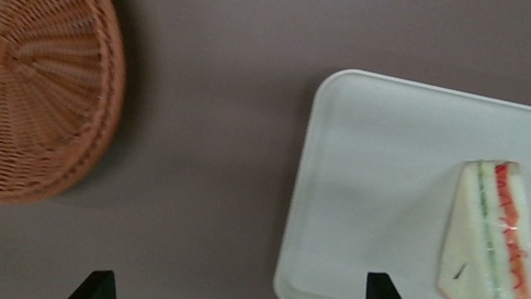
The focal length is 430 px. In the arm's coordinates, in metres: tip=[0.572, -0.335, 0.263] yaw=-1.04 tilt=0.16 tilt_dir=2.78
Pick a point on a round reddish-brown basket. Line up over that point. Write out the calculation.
Round reddish-brown basket: at (23, 59)
Going straight down, the gripper lands at: (295, 123)
Offset right in the picture ≈ -0.263 m
Offset up in the picture ≈ 0.062 m
Picture right, in the arm's axes = (cos(yaw), sin(yaw)) = (cos(-1.04), sin(-1.04)) = (0.506, -0.862)
Picture up, in the arm's axes = (-sin(yaw), cos(yaw)) = (0.862, 0.506)
Move = offset right * picture right + offset up * picture up = -0.263 * (0.506, -0.862) + 0.062 * (0.862, 0.506) = (-0.080, 0.258) m
New position = tip + move = (0.572, -0.335) + (-0.080, 0.258) = (0.492, -0.077) m
Length of the move = sqrt((-0.080)^2 + 0.258^2) = 0.270 m
Lined up before moving (within 0.02 m)? 0.270 >= 0.02, so no
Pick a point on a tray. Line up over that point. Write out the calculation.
Tray: at (388, 144)
Going straight down, the gripper lands at: (295, 123)
Offset right in the picture ≈ 0.089 m
Offset up in the picture ≈ -0.018 m
Picture right, in the arm's axes = (cos(yaw), sin(yaw)) = (cos(-1.04), sin(-1.04)) = (0.506, -0.862)
Picture up, in the arm's axes = (-sin(yaw), cos(yaw)) = (0.862, 0.506)
Move = offset right * picture right + offset up * picture up = 0.089 * (0.506, -0.862) + (-0.018) * (0.862, 0.506) = (0.030, -0.086) m
New position = tip + move = (0.572, -0.335) + (0.030, -0.086) = (0.602, -0.421) m
Length of the move = sqrt(0.030^2 + (-0.086)^2) = 0.091 m
Lined up before moving (within 0.02 m)? 0.091 >= 0.02, so no
